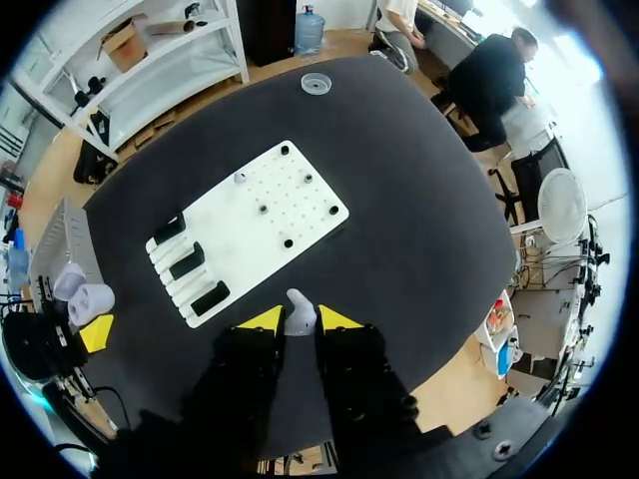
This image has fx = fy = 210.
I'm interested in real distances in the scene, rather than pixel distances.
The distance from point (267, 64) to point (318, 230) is 163.2 cm.
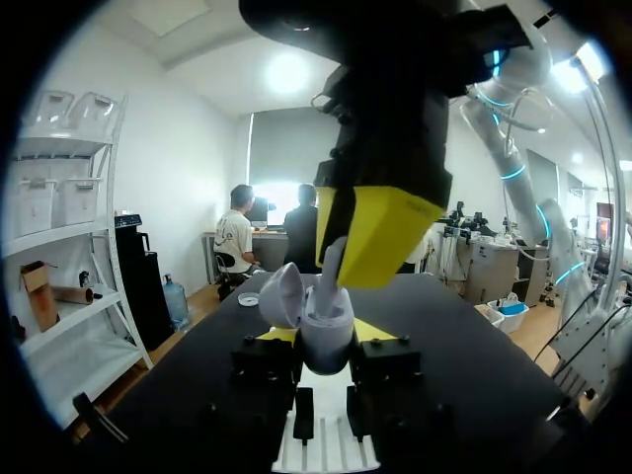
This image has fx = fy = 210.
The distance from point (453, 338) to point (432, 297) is 21.3 cm.
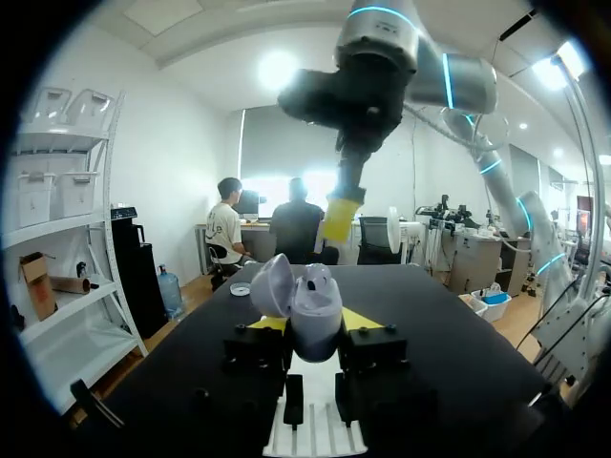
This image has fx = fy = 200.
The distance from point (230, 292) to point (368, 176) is 256.4 cm.
